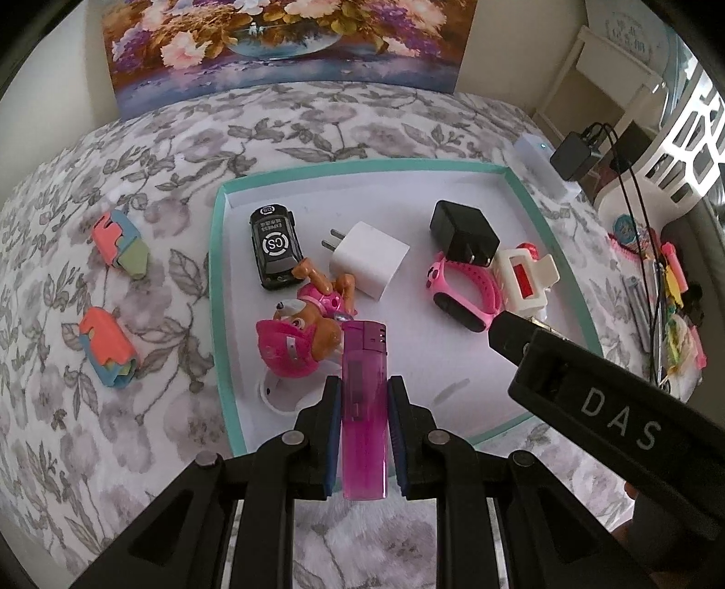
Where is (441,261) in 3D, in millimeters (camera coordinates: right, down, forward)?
(60, -26, 206)

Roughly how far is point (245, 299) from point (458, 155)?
0.284 meters

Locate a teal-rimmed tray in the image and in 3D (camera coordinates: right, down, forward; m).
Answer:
(362, 166), at (0.000, -0.113, 0.230)

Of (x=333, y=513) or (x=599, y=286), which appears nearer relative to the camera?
(x=333, y=513)

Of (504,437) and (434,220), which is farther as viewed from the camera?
(434,220)

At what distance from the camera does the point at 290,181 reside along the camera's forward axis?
22.3 cm

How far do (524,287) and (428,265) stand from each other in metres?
0.080

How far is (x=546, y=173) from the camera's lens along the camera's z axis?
0.994 ft

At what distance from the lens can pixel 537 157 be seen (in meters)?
0.306

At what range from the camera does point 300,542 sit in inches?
5.02

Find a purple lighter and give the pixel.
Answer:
(365,410)

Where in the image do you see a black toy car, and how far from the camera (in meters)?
(275, 245), 0.179 meters

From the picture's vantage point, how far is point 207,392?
0.534ft

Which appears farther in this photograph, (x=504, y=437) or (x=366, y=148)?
(x=366, y=148)

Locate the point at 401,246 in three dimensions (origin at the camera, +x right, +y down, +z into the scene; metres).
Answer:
(0.027, -0.034, 0.194)

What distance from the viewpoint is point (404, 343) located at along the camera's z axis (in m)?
0.193

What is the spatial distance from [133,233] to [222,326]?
144mm

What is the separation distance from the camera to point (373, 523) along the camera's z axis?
14.0cm

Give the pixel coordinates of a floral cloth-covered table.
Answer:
[317,121]

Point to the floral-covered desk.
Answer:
(133, 149)

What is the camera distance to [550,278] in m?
0.187

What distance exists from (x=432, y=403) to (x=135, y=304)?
24.6 centimetres
